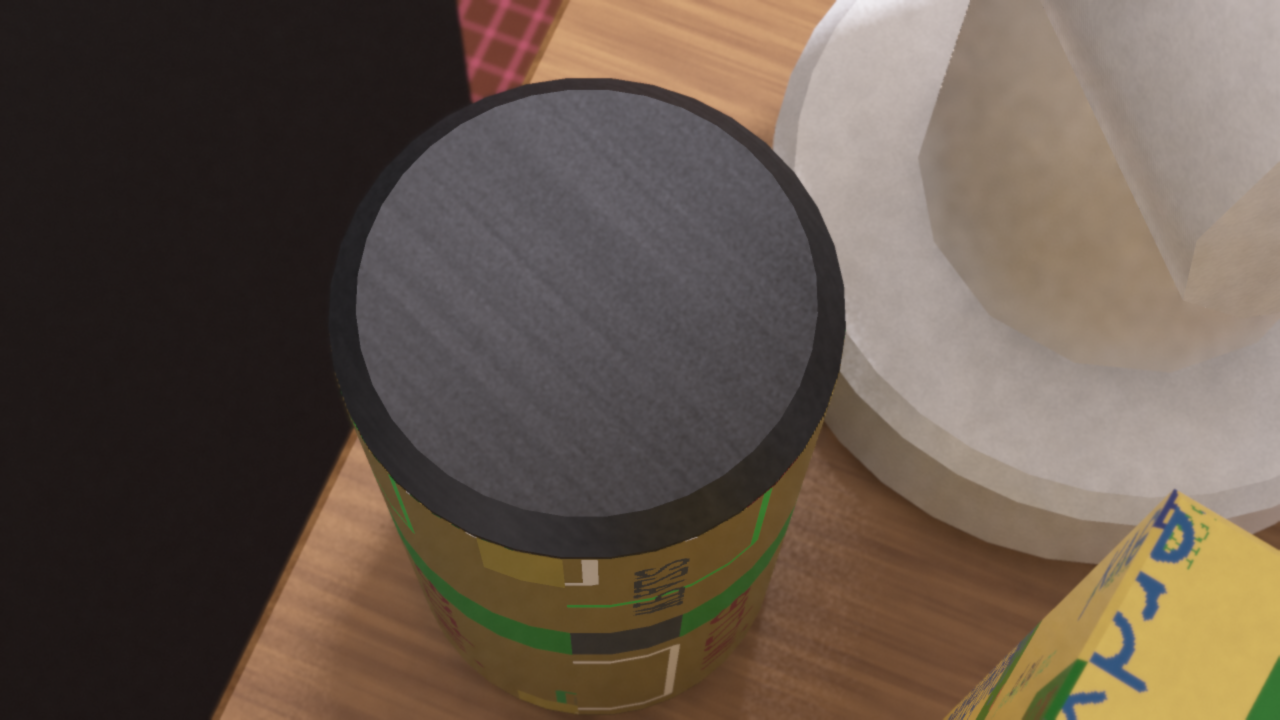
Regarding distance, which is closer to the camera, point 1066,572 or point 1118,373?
point 1118,373

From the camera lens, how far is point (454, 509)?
0.739ft

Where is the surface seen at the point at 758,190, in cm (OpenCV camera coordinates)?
(1.5, -2.2, 23.8)

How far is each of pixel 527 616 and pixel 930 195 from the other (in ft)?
0.383

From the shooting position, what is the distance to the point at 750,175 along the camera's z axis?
0.782ft

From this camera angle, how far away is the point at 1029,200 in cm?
28.7

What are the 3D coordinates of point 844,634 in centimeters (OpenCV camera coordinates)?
(3.8, 5.1, 34.1)

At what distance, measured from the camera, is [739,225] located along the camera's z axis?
0.236 metres

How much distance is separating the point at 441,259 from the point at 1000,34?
3.68 inches

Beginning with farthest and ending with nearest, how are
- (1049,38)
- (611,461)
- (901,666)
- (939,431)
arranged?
1. (901,666)
2. (939,431)
3. (1049,38)
4. (611,461)

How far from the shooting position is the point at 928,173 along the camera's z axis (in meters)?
0.329

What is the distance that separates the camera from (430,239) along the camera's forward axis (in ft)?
0.770

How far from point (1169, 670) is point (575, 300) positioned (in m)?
0.103

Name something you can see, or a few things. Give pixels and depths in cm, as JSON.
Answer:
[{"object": "can", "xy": [589, 380], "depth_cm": 22.8}]

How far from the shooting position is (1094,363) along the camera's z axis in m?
0.322

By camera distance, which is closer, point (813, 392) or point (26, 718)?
point (813, 392)

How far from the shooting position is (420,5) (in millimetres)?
990

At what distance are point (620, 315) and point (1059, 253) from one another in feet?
0.307
